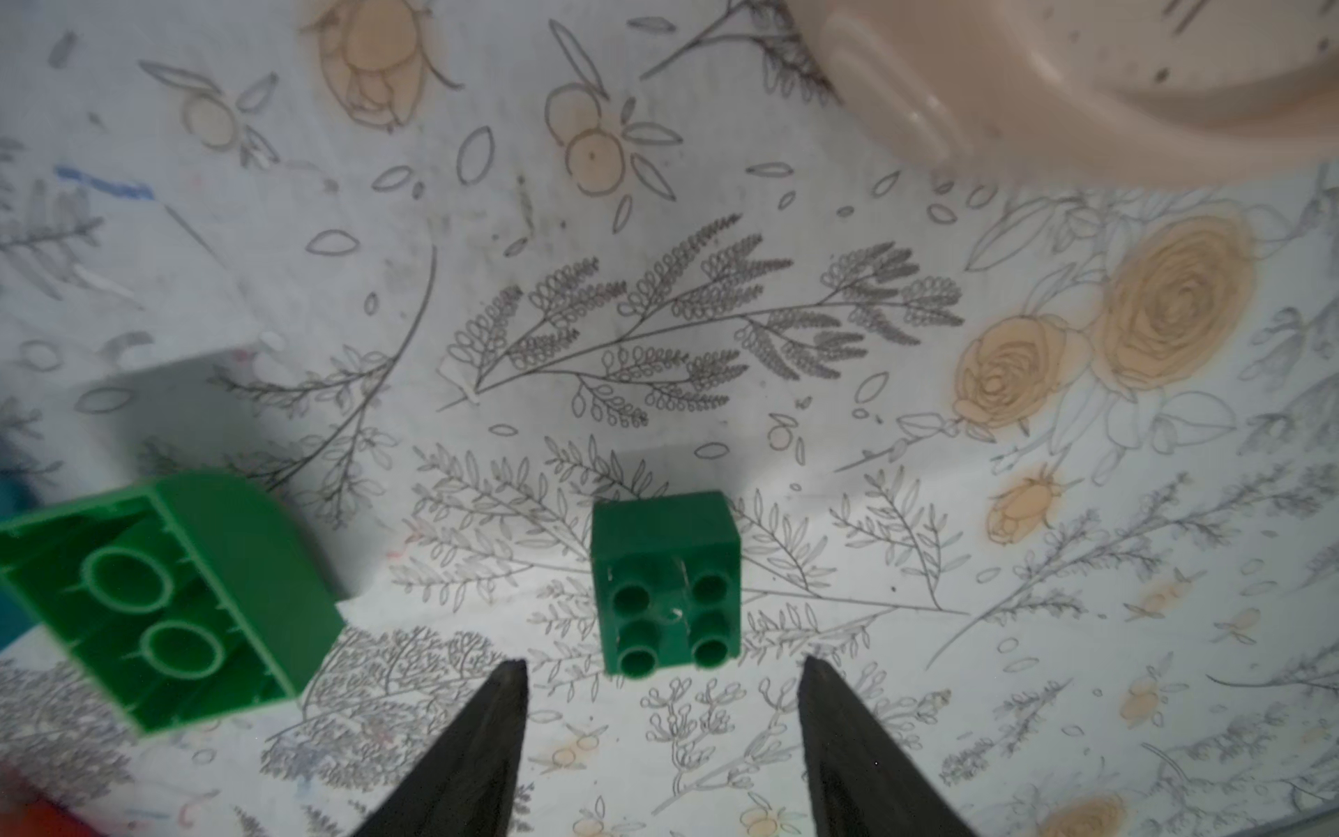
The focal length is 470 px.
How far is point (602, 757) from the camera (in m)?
0.14
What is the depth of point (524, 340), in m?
0.10
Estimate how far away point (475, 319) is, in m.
0.10
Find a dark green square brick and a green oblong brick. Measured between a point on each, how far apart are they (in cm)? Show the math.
Dark green square brick: pixel (667, 584), depth ≈ 9.7 cm
Green oblong brick: pixel (167, 600), depth ≈ 8.6 cm
Offset across the image ≈ 9.1 cm
Depth offset = 9.7 - 8.6 = 1.1 cm
Total distance = √(offset across the image² + depth offset²) = √(9.1² + 1.1²) = 9.2 cm
